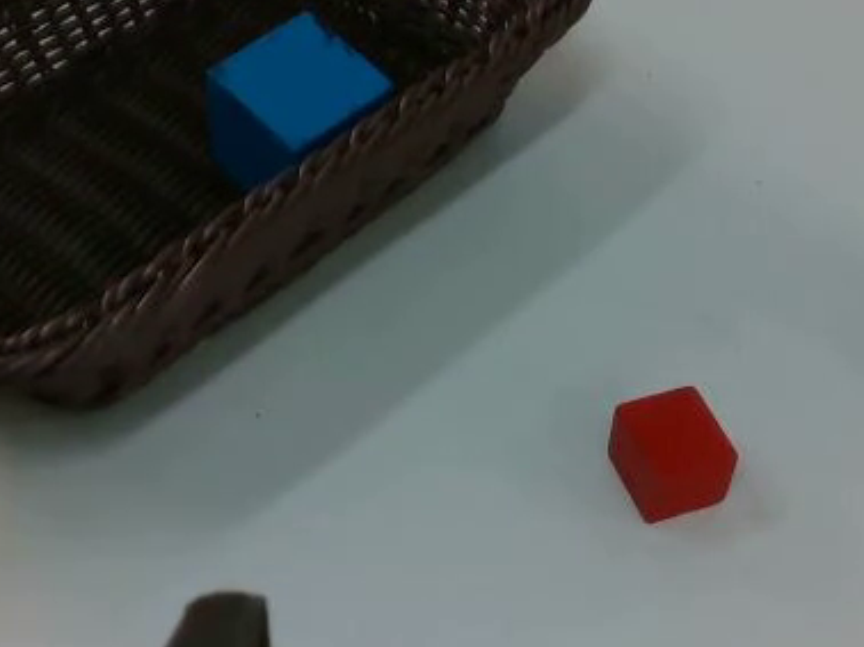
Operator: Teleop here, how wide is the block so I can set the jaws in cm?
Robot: 6.6
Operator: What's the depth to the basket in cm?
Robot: 47.2
